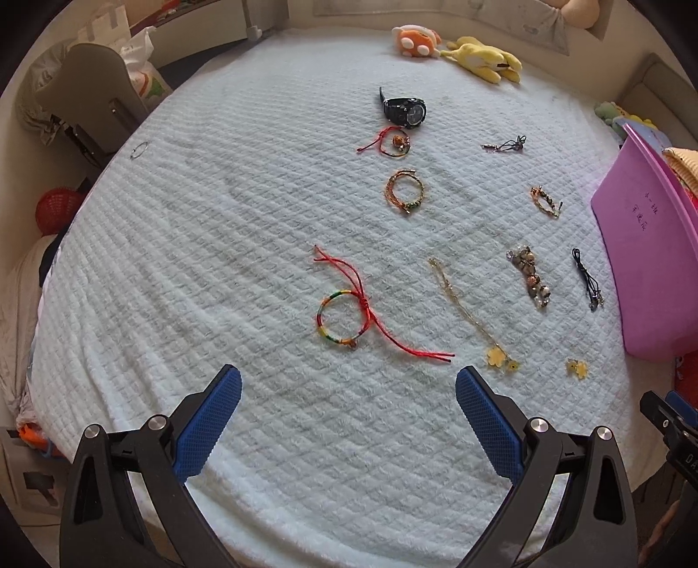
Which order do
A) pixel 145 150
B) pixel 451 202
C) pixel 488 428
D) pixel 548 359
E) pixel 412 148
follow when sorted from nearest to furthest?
pixel 488 428 < pixel 548 359 < pixel 451 202 < pixel 412 148 < pixel 145 150

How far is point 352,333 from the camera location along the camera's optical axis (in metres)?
0.240

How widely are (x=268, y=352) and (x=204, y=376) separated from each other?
71 mm

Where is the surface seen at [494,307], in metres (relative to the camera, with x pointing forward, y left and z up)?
(0.249, -0.150, -0.015)

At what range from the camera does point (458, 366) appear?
0.225m

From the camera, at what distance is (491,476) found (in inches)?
7.14

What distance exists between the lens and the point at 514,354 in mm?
231

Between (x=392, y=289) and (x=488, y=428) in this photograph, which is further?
(x=392, y=289)

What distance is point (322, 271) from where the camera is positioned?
0.265m

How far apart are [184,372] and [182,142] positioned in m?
0.413

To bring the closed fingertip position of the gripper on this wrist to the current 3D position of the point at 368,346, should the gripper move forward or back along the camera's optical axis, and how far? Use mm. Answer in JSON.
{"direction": "forward", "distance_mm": 104}

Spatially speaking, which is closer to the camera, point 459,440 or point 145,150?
point 459,440

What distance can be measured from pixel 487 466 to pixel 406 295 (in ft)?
0.616

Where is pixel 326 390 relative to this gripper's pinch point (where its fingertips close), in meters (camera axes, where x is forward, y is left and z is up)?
(0.088, 0.020, -0.049)

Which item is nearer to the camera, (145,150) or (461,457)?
(461,457)

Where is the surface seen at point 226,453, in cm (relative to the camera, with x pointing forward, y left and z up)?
(19.0, 11.0, -14.4)

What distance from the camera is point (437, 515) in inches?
6.64

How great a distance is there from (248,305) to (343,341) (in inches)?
3.90

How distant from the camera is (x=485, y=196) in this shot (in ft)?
1.008

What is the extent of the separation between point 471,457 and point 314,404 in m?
0.152

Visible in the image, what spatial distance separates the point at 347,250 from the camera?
0.901 ft

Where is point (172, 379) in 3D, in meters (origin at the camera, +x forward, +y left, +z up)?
(0.215, 0.177, -0.087)

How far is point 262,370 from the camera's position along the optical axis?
22.4 cm

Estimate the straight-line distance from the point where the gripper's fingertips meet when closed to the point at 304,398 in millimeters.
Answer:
109

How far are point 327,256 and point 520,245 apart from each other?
234 mm

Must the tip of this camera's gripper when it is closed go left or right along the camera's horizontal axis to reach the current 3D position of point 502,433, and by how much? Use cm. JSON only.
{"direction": "right", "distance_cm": 5.2}

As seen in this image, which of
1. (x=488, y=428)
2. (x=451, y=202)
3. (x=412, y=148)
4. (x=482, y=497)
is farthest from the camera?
(x=412, y=148)
